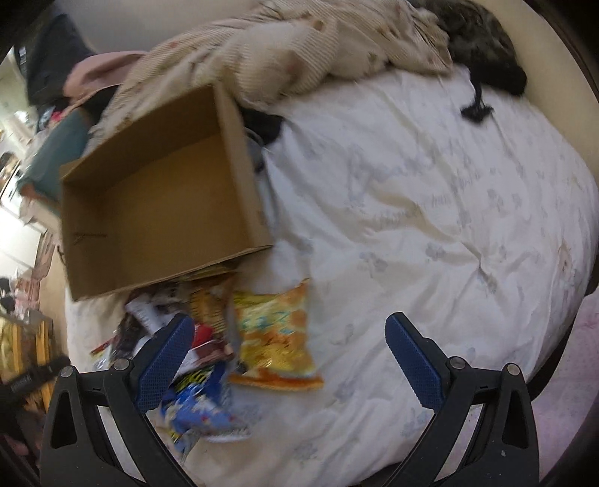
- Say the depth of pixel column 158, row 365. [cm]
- About 7.0 centimetres
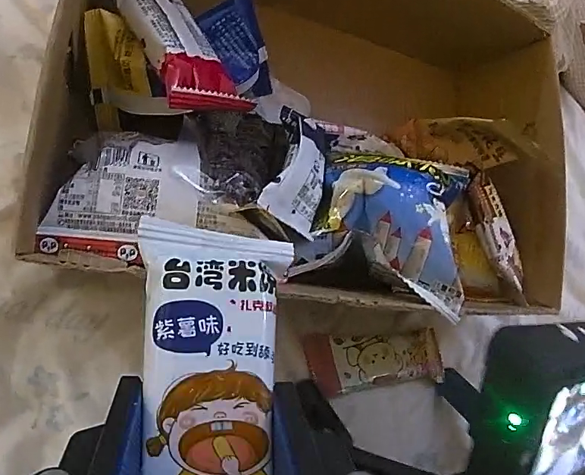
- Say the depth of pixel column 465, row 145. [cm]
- About 26.8 centimetres
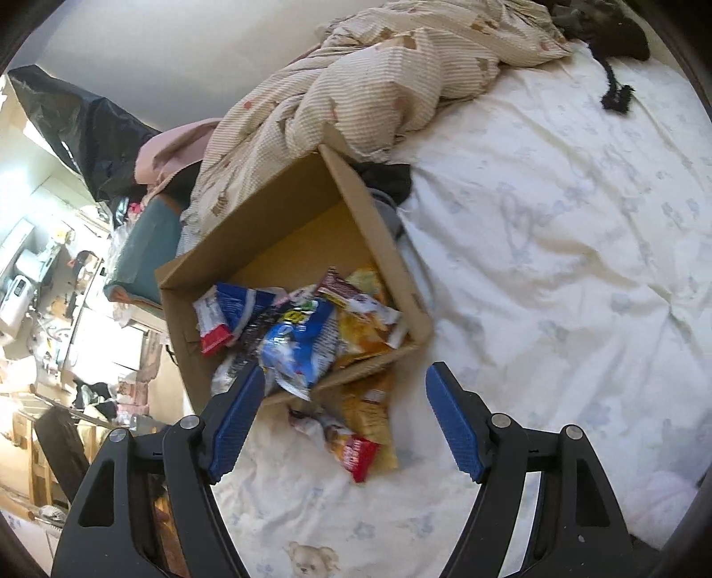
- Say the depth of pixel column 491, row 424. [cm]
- About 6.9 centimetres
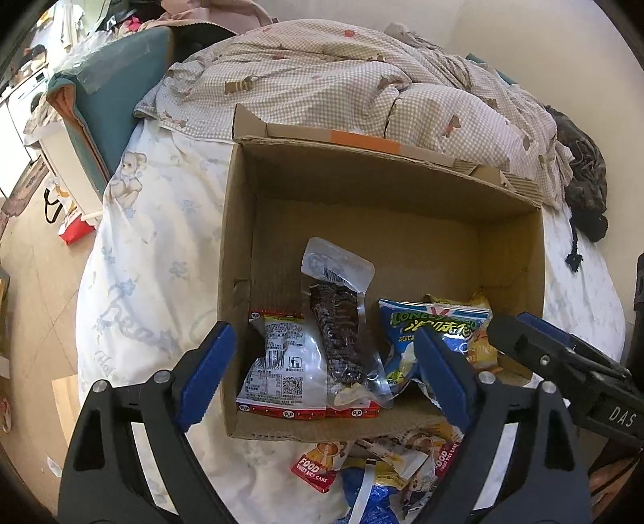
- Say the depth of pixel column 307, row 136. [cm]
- About 29.2 centimetres
